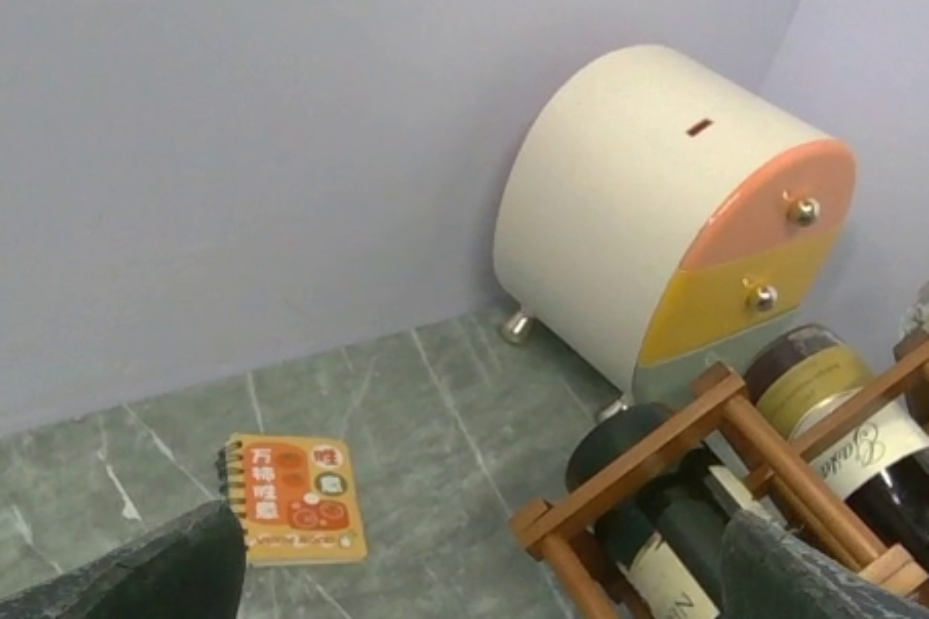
Operator: If the orange notebook tows the dark bottle at column 889, row 474 behind it, which way is the pair heading in the image, right or left?
Robot: left
Operator: On a mirror-reversed display of this view, which side of the dark bottle at column 889, row 474 would the orange notebook show up on, right or left?
Robot: right
